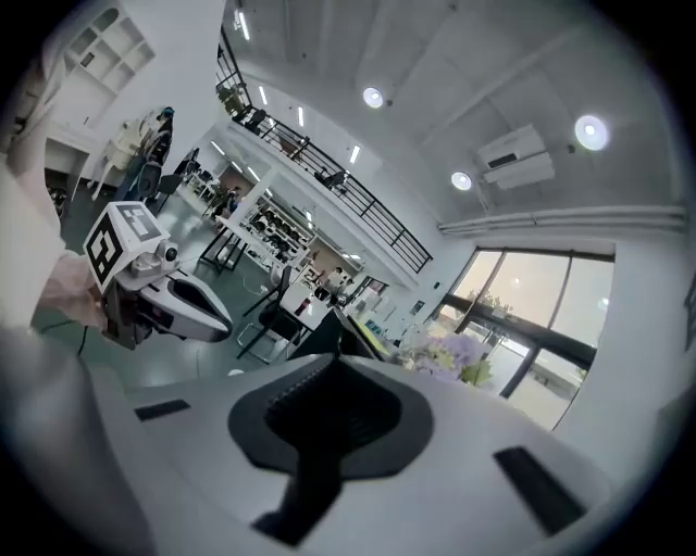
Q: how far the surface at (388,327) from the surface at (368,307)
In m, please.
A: ~1.043 metres
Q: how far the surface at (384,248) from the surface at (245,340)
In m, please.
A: ~3.929 metres
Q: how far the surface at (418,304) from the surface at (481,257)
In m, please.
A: ~2.228 metres
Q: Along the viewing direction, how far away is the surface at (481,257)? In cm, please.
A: ~368.5 centimetres
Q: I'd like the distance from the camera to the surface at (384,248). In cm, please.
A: ~444.7 centimetres
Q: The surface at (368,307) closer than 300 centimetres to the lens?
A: no
